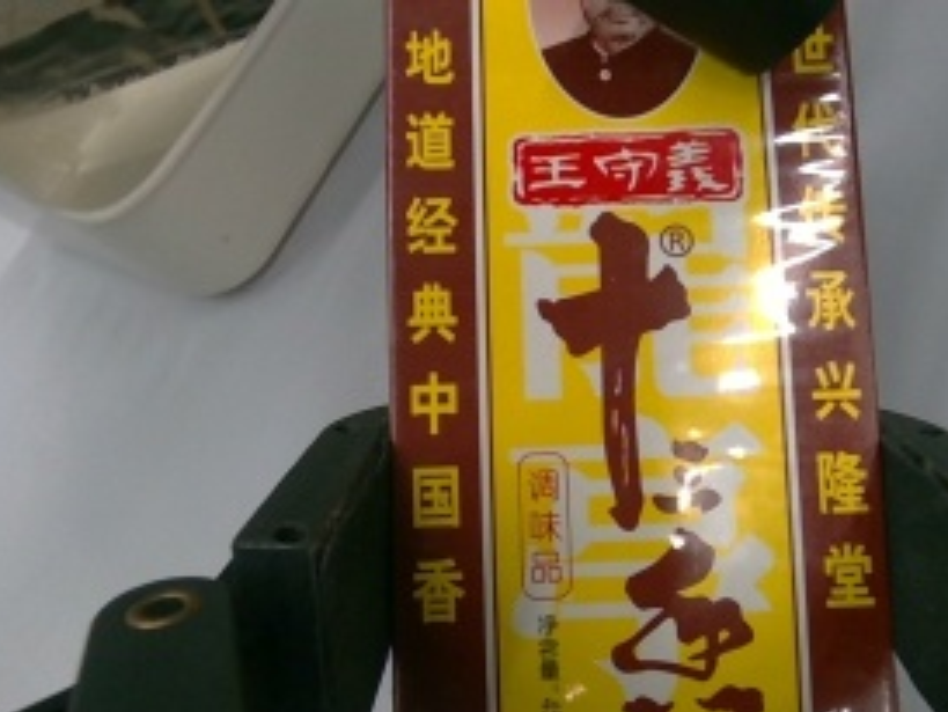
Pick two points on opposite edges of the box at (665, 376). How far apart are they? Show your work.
Physical size ≈ 5.2 cm
Edge pixels: (395, 380), (874, 373)
Size in the image = √((874 − 395)² + (380 − 373)²) = 479 px
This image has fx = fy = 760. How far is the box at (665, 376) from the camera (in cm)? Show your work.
Depth = focal length × physical size ÷ size in the image = 760 × 5.2 ÷ 479 = 8.3 cm
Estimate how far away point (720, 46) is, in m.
0.078
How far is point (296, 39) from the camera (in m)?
0.208
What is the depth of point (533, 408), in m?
0.081
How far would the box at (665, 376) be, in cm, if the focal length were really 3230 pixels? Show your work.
Depth = focal length × physical size ÷ size in the image = 3230 × 5.2 ÷ 479 = 35.1 cm
